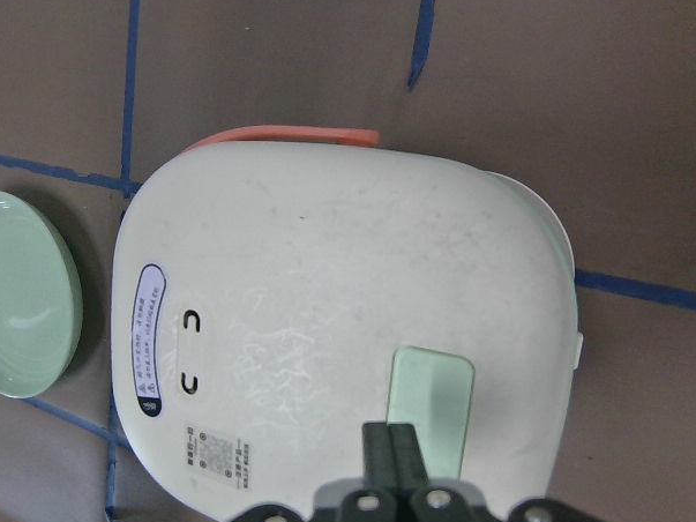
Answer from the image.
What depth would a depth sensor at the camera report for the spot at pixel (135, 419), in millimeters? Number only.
225

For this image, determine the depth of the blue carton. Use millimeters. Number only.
no blue carton in this image

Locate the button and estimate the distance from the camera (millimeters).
(440, 402), 169 millimetres

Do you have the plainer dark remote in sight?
no

